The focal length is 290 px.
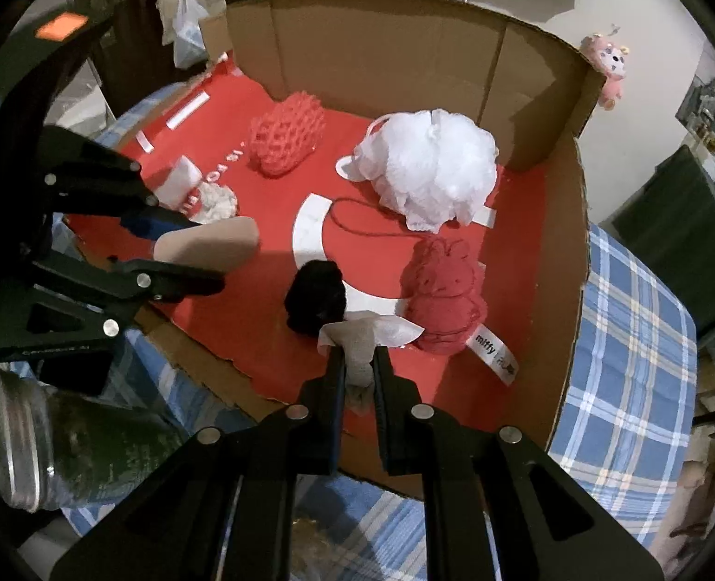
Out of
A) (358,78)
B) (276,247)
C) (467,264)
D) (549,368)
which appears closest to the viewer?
(549,368)

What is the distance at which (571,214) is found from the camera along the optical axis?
123mm

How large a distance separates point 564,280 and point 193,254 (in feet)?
0.594

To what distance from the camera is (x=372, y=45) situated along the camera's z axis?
0.177 m

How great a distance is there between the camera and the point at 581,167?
12.2 cm

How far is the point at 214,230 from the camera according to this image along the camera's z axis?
0.419ft

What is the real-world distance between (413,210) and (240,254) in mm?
109

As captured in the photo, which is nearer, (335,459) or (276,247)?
(335,459)

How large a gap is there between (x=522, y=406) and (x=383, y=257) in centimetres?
12.3

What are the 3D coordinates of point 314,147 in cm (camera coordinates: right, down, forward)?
(-3.7, -12.1, 22.1)

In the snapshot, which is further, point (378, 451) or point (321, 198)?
point (321, 198)

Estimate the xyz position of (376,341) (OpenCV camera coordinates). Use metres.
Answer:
(0.008, 0.022, 0.125)

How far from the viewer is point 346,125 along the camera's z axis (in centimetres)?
24.7

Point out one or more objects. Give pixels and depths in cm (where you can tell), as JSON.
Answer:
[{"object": "blue plaid tablecloth", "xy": [638, 349]}, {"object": "wall", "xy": [654, 102]}, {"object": "metal lid", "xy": [17, 443]}, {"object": "red knitted toy", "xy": [445, 293], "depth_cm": 14.1}, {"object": "black pompom", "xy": [316, 298], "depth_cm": 14.2}]

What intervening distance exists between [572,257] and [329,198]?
0.166 metres

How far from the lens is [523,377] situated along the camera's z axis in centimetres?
11.5

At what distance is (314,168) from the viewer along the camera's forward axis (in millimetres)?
219

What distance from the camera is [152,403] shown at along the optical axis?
145mm
